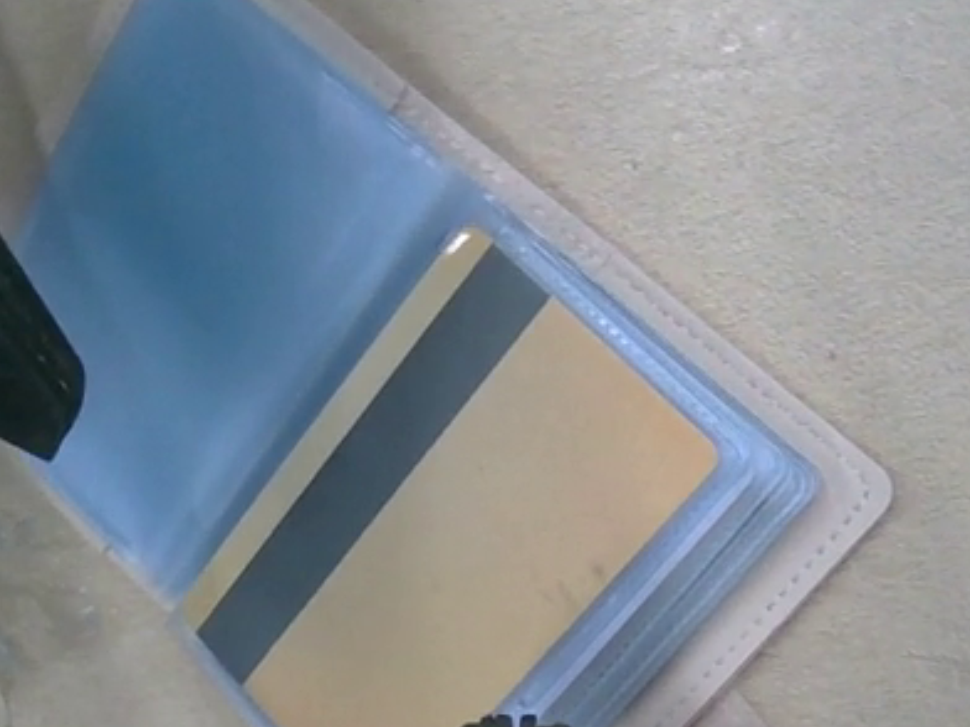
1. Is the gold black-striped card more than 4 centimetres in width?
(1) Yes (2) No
1
